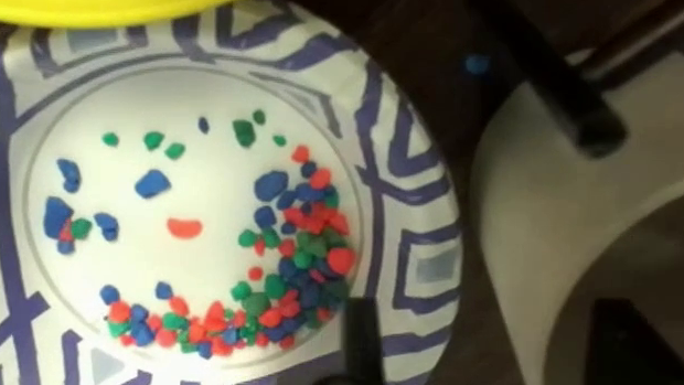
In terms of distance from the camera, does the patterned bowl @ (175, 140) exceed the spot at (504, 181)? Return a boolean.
True
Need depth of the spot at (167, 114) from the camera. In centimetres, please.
23.5
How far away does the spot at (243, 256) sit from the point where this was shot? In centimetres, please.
25.2
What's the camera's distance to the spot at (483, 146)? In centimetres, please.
23.0
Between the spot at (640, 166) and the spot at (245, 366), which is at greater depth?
spot at (245, 366)
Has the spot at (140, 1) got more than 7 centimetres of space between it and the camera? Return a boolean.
True
